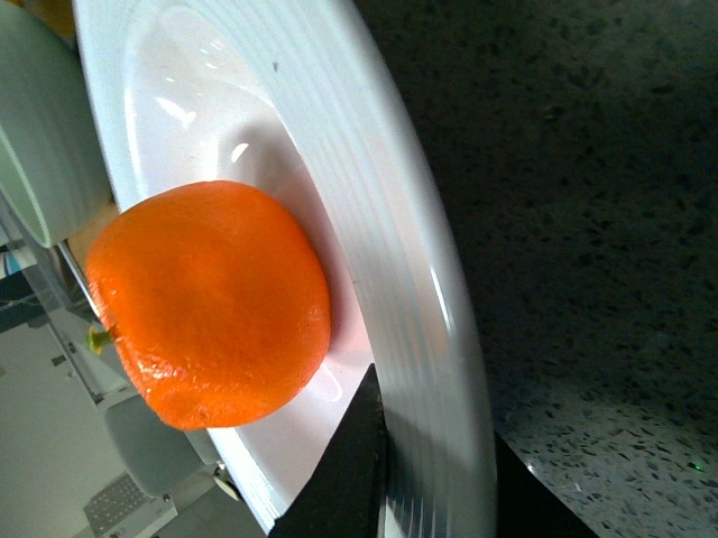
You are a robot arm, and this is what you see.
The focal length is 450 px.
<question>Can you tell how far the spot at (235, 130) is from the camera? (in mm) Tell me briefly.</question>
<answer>About 145 mm from the camera.</answer>
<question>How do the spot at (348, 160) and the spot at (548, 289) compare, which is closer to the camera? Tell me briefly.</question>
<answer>The spot at (348, 160) is closer to the camera.</answer>
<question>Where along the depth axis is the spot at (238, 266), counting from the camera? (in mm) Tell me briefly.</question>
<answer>I'd say 115 mm.</answer>
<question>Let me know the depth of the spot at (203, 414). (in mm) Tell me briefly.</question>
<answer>It's about 117 mm away.</answer>
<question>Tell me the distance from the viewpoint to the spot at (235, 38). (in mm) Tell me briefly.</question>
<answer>About 74 mm from the camera.</answer>
